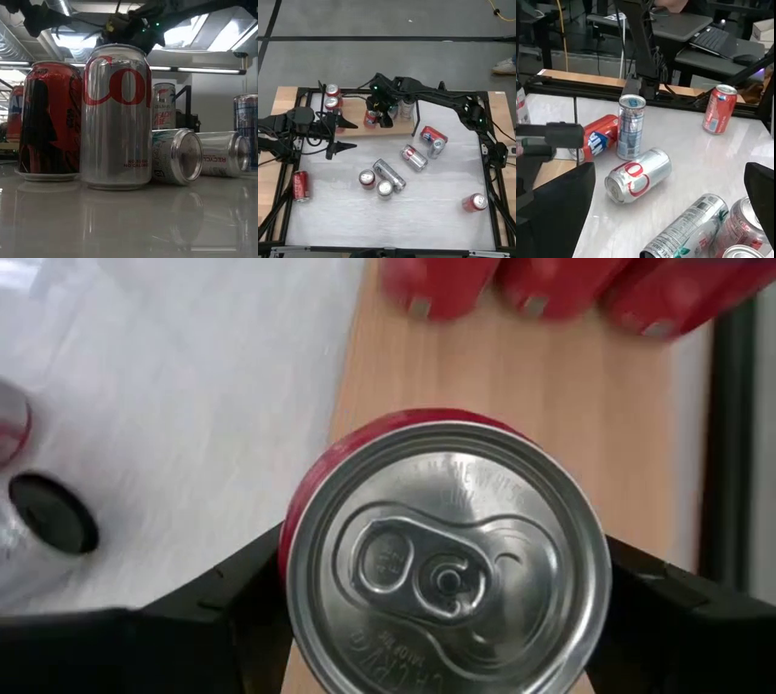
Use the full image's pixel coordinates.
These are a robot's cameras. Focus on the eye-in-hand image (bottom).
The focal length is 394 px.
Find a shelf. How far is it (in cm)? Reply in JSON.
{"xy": [510, 373], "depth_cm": 22.9}
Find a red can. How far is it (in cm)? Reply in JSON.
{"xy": [447, 584], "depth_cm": 7.2}
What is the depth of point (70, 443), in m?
0.250
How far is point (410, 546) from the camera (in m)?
0.072
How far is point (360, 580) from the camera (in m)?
0.072
